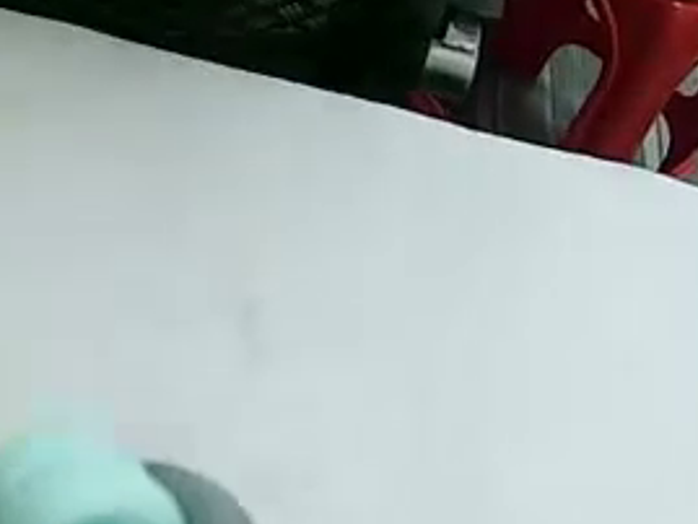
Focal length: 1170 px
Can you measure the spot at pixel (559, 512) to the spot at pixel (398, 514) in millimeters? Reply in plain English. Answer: Around 56 millimeters.
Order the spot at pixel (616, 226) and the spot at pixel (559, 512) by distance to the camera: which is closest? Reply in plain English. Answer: The spot at pixel (559, 512) is the nearer one.
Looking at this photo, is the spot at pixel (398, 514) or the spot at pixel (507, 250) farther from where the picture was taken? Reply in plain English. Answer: That would be the spot at pixel (507, 250).
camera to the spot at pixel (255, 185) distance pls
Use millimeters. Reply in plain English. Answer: About 426 millimeters from the camera.
